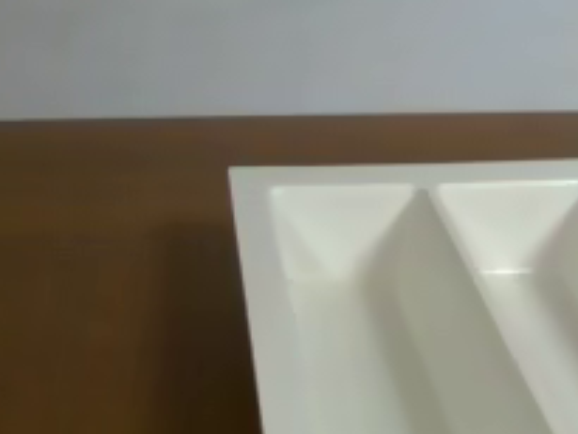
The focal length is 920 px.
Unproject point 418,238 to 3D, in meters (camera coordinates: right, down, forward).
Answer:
(0.059, 0.010, 0.432)

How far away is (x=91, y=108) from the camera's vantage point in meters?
0.607

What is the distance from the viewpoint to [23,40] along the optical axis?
0.583 meters

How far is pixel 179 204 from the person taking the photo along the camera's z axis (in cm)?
51.1

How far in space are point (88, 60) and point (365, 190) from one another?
0.244 metres

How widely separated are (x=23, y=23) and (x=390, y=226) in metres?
0.285

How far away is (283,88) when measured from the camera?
61.7 cm

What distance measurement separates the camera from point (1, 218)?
49.1 cm

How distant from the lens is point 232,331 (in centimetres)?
41.2

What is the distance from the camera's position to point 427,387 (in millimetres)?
386

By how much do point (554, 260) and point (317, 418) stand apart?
161 millimetres

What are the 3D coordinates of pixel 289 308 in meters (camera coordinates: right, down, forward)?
(-0.001, 0.035, 0.348)

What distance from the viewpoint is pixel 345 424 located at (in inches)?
14.37

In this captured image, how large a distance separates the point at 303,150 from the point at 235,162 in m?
0.046

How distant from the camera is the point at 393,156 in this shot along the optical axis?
57.6cm

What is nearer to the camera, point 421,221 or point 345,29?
point 421,221

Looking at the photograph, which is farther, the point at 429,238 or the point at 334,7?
the point at 334,7

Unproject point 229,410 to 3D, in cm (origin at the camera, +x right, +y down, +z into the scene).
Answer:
(-2.4, 7.7, 36.5)

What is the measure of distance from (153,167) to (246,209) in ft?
0.487

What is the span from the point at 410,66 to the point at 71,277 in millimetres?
287
